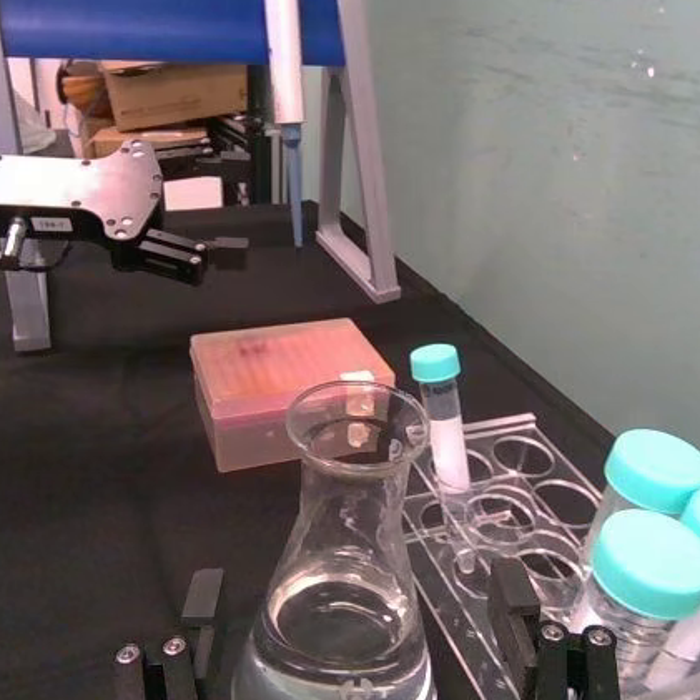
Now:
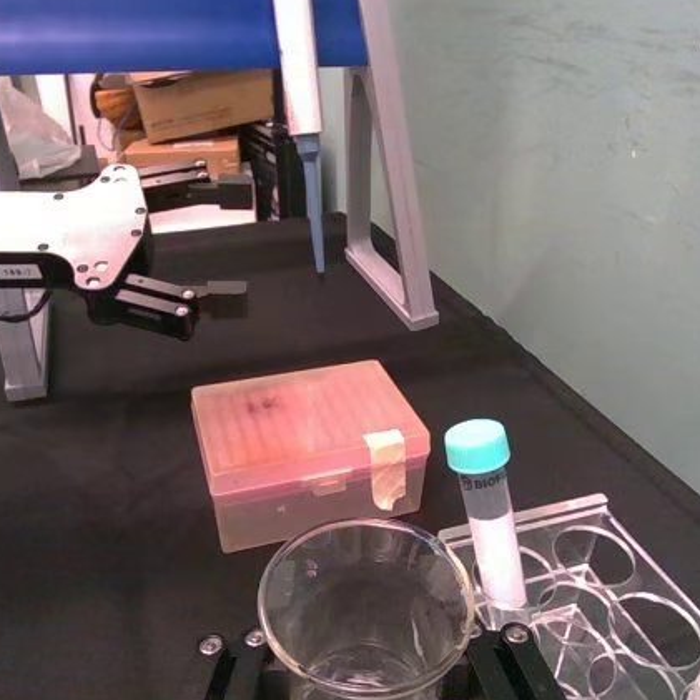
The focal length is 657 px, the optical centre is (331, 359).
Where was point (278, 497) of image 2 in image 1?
[268, 423]
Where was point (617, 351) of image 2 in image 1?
[558, 336]
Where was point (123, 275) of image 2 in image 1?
[145, 229]
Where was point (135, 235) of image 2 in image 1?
[154, 197]
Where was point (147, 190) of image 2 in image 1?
[160, 161]
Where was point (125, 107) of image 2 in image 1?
[93, 94]
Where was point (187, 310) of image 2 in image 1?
[199, 259]
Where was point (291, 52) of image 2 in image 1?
[279, 50]
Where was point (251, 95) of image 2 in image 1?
[221, 89]
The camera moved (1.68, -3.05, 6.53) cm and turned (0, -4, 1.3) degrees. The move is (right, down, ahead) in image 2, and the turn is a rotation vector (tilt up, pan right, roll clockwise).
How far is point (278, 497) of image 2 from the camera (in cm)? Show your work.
Match in image 1: (268, 423)
Lens distortion: small
Corrected for the turn = (268, 423) rotated by (0, 4, -1.3) degrees = (316, 424)
Parallax in y = 424 − 497 = -73 px
Pixels from centre = 424 − 359 = 65 px
Depth = (focal length × move down − pixels from centre × move ahead) / parallax = (657 × (-3.05) − 65 × 6.53) / (-73) = (-2003.85 − 424.45) / (-73) = -2428.3 / (-73) = 33.3 cm
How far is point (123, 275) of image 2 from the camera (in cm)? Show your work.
Match in image 1: (145, 229)
Lens distortion: small
Corrected for the turn = (145, 229) rotated by (0, 4, -1.3) degrees = (191, 235)
Parallax in x = 191 − 123 = 68 px
Pixels from centre = 191 − 331 = -140 px
Depth = (focal length × move right − pixels from centre × move ahead) / parallax = (657 × 1.68 − (-140) × 6.53) / 68 = (1103.76 − (-914.2)) / 68 = 2017.96 / 68 = 29.7 cm
